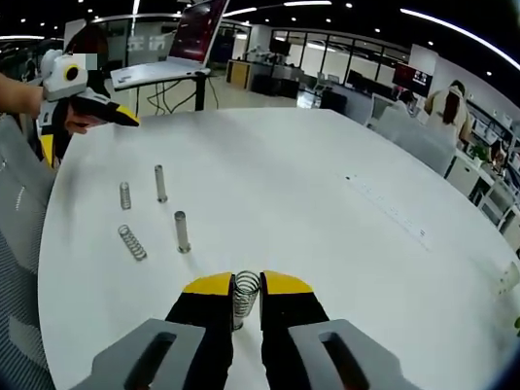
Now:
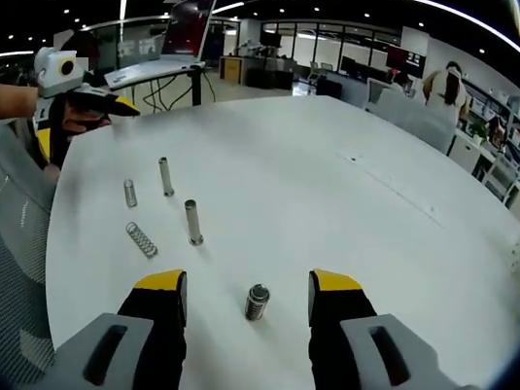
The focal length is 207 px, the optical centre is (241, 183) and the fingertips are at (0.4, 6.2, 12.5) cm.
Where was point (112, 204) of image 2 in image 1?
[106, 205]
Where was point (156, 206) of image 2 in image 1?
[149, 211]
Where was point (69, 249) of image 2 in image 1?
[63, 245]
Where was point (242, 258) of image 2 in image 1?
[226, 269]
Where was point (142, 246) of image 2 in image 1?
[133, 248]
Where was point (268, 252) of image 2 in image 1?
[252, 265]
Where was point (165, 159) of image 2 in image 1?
[161, 166]
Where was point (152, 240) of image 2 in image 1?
[142, 244]
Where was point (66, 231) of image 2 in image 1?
[61, 227]
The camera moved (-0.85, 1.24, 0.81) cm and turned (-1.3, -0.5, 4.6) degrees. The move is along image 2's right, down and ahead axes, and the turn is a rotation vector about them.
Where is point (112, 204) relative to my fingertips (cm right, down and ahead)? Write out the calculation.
In image 1: (106, 205)
Lens distortion: too large to triangulate
Depth ≈ 26.1 cm
Right of the camera ≈ -19.1 cm
Down from the camera ≈ 3.1 cm
Offset = (right, down, depth) - fingertips = (-19.1, 3.1, 26.1) - (0.4, 6.2, 12.5) = (-19.5, -3.1, 13.6) cm
Between the fingers? no
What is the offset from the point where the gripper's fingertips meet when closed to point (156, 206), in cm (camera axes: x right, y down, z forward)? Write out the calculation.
In image 1: (149, 211)
Lens distortion: small
Corrected for the turn = (149, 211) rotated by (1.3, 0.5, -4.6) degrees = (154, 213)
Shift in y = 213 - 206 = 7 px, too small to triangulate
Depth ≈ 26.7 cm
Right of the camera ≈ -11.8 cm
Down from the camera ≈ 3.2 cm
Offset = (right, down, depth) - fingertips = (-11.8, 3.2, 26.7) - (0.4, 6.2, 12.5) = (-12.2, -3.0, 14.2) cm
Between the fingers? no
